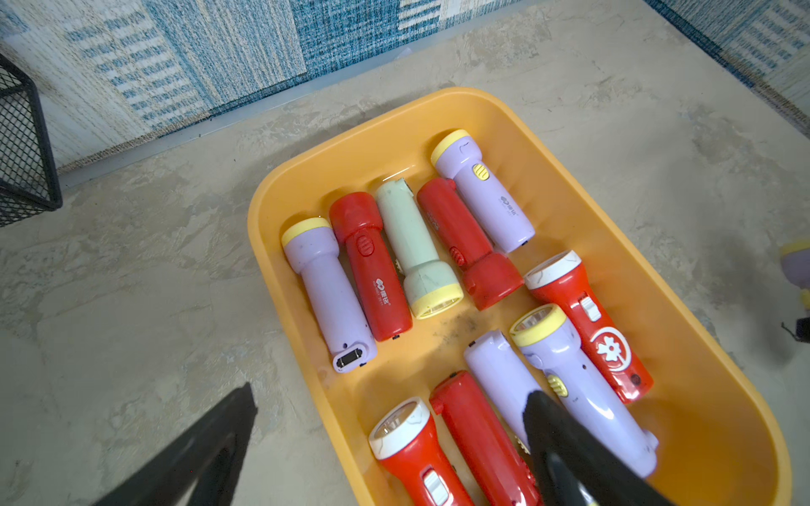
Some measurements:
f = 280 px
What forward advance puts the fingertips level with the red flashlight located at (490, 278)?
~5.3 inches.

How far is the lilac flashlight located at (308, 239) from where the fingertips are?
~6.5 inches.

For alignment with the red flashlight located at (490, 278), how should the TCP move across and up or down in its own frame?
Right: 3.1 inches, down: 1.5 inches.

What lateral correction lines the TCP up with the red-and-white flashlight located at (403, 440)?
Right: 0.3 inches.

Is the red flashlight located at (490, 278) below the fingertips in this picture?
No.

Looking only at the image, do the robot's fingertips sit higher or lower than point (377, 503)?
Higher.

